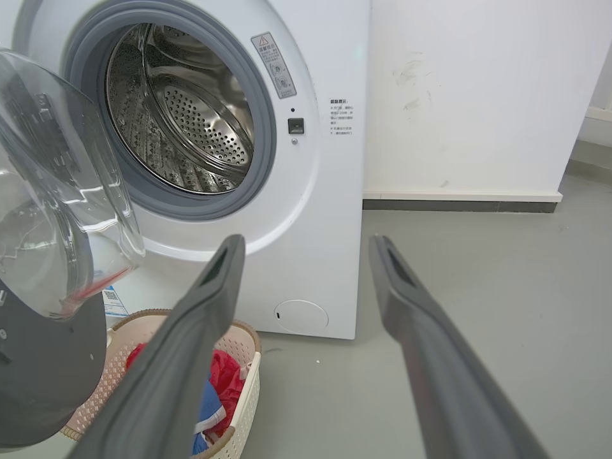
> how about the machine at pixel (303, 224), is it farther than 100 centimeters from the camera
[A] No [B] Yes
[A]
> Camera-to-surface at (358, 234) range?
[A] 24.3 centimeters [B] 51.1 centimeters
[B]
> What depth would a depth sensor at the camera report for the surface at (224, 141)?
[A] 333.0 centimeters [B] 169.3 centimeters [C] 86.1 centimeters [D] 43.8 centimeters
[C]
> If you measured from the camera, would the surface at (172, 336) or the surface at (113, 356) be closer?
[A] the surface at (172, 336) [B] the surface at (113, 356)
[A]
